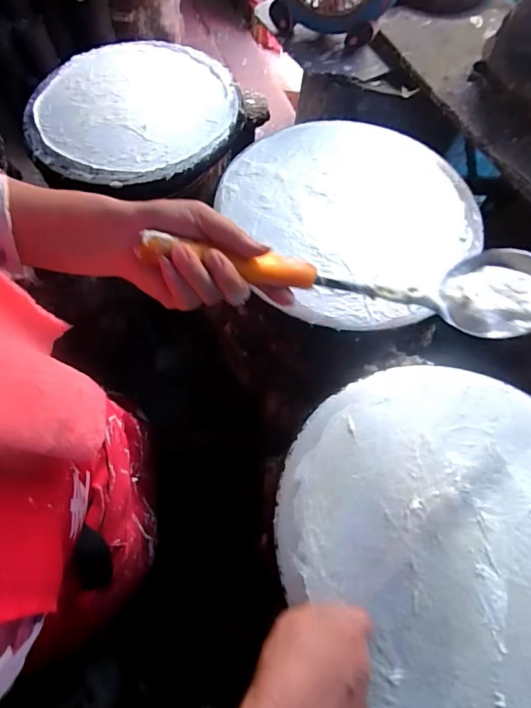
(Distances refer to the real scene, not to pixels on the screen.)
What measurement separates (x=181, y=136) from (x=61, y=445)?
1.958 ft

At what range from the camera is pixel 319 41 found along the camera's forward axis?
33.45 inches

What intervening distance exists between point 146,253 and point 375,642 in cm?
41.2

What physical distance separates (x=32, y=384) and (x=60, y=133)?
24.99 inches

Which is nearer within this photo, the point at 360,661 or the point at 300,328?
the point at 360,661

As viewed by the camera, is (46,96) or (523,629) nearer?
(523,629)

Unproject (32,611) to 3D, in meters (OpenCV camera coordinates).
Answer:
(-0.144, 0.152, 0.266)

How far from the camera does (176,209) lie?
32.3 cm

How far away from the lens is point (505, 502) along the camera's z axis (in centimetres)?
51.7

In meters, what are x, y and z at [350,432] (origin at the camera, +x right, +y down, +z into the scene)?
(0.088, 0.082, 0.539)

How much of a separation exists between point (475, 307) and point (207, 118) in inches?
21.26

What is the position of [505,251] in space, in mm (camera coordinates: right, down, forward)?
(223, -105, 464)

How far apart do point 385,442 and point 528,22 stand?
0.69 meters

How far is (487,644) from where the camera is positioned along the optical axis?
0.47 m

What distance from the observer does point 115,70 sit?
762 millimetres

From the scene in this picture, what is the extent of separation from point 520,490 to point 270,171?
1.706 feet

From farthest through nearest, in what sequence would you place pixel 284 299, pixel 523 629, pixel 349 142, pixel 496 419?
pixel 349 142 > pixel 496 419 > pixel 523 629 > pixel 284 299

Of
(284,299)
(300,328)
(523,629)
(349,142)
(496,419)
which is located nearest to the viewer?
(284,299)

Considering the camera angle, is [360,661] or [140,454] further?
[140,454]

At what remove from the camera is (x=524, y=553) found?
49.9 centimetres

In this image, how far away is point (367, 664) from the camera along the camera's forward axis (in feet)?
1.24

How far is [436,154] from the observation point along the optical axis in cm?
72.2

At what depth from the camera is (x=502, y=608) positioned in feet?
1.57
